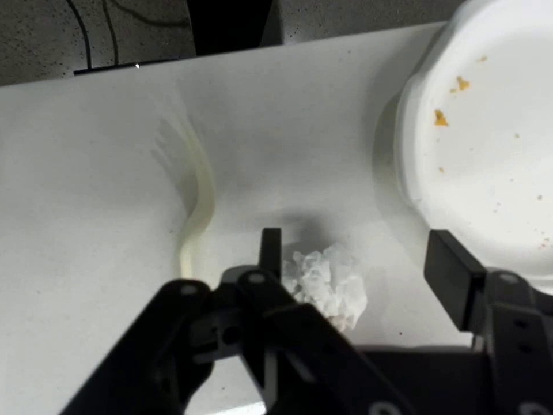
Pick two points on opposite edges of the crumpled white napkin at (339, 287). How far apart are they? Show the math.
True size ≈ 3.8 cm
Edge pixels: (293, 253), (366, 306)
Size in the image = √((366 - 293)² + (306 - 253)²) = 90 px
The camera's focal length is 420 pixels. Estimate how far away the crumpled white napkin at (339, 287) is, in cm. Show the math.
Depth = focal length · true size / size in the image = 420 · 3.8 / 90 = 17.7 cm
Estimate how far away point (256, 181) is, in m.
0.19
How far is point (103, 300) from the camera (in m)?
0.18
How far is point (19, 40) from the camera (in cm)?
98.4
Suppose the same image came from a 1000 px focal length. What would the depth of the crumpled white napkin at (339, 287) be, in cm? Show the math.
Depth = focal length · true size / size in the image = 1000 · 3.8 / 90 = 42.2 cm
